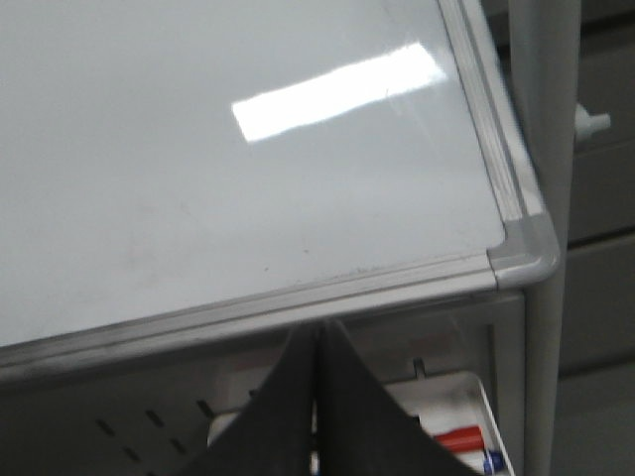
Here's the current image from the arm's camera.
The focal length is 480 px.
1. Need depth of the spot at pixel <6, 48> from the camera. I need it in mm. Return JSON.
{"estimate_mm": 285}
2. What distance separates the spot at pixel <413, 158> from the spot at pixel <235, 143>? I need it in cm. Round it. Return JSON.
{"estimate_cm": 9}
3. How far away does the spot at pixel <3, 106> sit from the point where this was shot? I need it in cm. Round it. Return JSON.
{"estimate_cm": 28}
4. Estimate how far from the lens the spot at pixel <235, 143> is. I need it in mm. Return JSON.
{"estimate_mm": 259}
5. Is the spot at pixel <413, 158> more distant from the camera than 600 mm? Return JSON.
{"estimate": false}
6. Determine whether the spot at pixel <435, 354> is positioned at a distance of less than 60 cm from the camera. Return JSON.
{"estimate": true}
